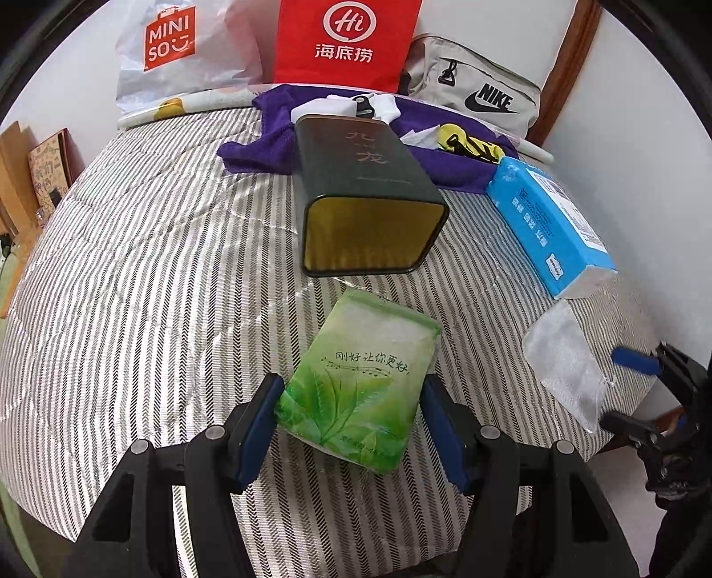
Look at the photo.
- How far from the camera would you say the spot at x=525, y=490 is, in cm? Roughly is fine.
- I'd say 12cm.
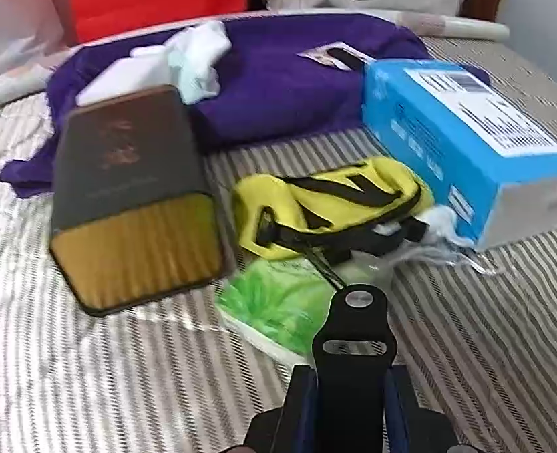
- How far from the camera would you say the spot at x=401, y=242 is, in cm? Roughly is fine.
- I'd say 18cm.
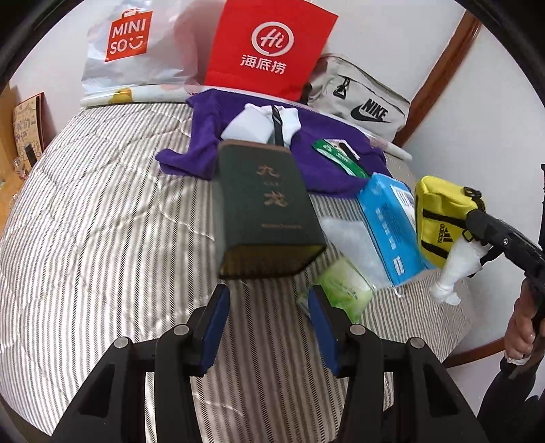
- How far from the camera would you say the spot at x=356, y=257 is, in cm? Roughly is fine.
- I'd say 25cm.
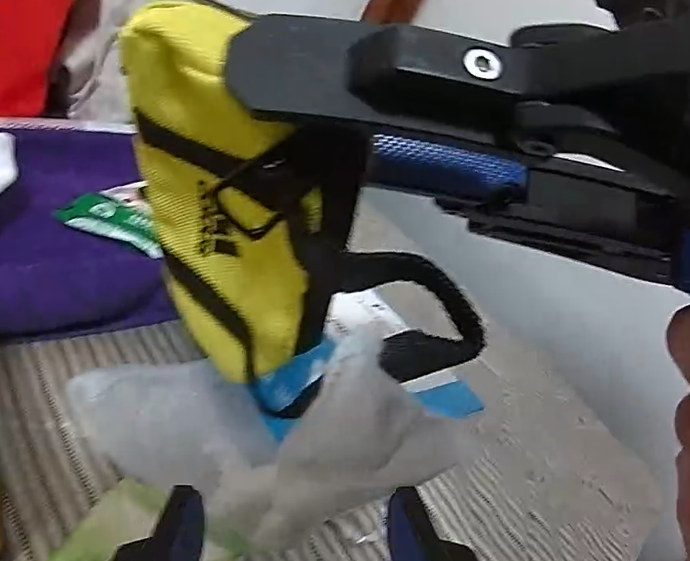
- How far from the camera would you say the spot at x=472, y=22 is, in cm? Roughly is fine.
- I'd say 69cm.
